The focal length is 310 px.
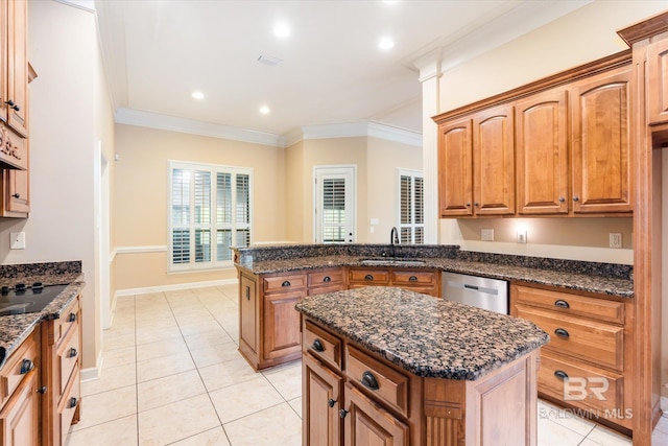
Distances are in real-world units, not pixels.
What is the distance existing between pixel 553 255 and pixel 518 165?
32.3 inches

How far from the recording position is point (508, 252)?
2910mm

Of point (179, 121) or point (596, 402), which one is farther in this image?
point (179, 121)

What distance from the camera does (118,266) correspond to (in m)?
5.19

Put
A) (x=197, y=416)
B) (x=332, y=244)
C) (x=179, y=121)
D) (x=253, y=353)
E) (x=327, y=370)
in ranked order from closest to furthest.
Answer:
(x=327, y=370)
(x=197, y=416)
(x=253, y=353)
(x=332, y=244)
(x=179, y=121)

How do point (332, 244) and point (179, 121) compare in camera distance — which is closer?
point (332, 244)

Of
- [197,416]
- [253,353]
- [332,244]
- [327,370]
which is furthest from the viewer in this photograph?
[332,244]

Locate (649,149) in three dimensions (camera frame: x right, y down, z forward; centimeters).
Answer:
(174, -40, 168)

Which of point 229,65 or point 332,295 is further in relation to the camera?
point 229,65

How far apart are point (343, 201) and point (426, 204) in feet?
9.09

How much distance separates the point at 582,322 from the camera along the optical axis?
1.97 meters

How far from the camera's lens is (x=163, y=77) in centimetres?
404

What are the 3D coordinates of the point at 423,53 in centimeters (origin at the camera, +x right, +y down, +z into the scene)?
(102, -194, 350)

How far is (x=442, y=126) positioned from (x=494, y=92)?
573mm

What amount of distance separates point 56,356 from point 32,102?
1.97m

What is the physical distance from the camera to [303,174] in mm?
6293

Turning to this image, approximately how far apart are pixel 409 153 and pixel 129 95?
524 cm

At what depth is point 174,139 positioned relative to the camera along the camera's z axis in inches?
224

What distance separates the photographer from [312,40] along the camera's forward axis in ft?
10.6

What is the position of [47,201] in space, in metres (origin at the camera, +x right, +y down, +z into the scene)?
(-2.20, -0.17, 2.34)

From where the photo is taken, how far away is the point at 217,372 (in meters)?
2.72

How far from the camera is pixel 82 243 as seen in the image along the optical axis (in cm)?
245

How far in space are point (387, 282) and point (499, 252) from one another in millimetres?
1128
